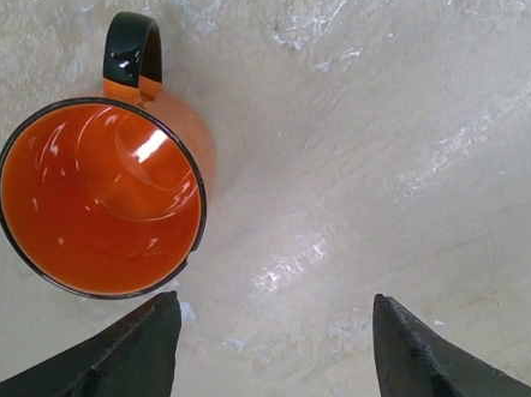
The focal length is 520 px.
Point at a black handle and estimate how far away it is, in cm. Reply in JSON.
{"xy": [131, 42], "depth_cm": 20.6}
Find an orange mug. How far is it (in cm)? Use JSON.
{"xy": [106, 161], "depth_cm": 28.9}
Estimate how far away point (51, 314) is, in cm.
32.7
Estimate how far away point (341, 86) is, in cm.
29.0
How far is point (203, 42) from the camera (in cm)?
27.7
